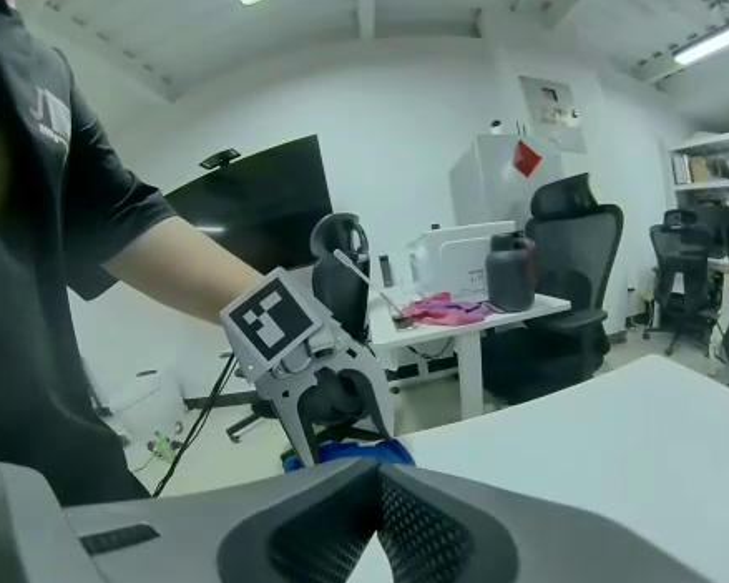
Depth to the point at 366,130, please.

165 centimeters.

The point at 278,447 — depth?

133 centimeters.

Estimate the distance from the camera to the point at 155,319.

190 centimeters.

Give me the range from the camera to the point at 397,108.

161 centimeters.

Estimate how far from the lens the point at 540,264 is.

103 centimeters.

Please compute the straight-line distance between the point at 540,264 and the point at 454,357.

96 centimeters.

